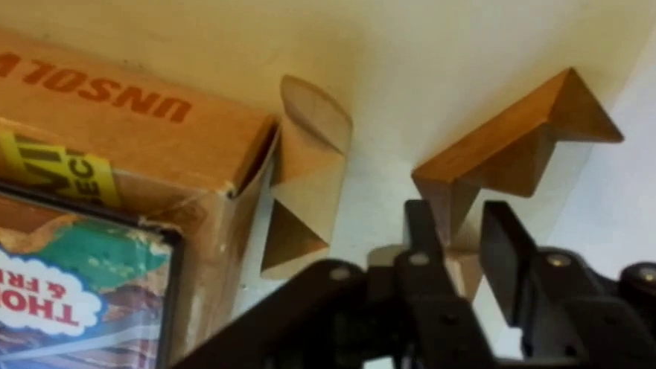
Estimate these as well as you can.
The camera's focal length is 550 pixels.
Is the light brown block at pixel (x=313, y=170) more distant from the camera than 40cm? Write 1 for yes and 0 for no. 0
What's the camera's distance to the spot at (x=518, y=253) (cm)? Roughly 13.3cm from the viewpoint.
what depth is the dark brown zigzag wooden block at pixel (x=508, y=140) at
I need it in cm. Somewhere near 16.9cm.
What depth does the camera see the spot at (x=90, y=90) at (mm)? Estimated at 160mm.
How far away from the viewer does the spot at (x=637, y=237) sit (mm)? The spot at (x=637, y=237) sits about 195mm away.
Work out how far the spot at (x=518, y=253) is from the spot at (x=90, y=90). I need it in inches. I get 5.0in.
